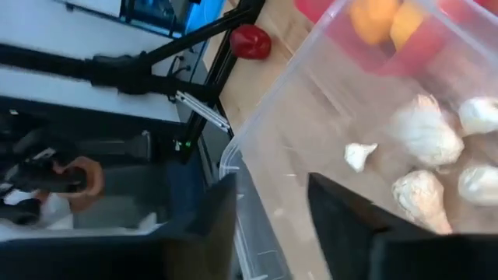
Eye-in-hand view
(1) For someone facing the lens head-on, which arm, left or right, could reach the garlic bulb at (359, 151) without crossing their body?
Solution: left
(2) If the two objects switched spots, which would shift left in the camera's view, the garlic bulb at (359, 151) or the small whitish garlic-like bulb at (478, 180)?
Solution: the small whitish garlic-like bulb
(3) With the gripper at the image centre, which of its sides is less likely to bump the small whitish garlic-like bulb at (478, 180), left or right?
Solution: left
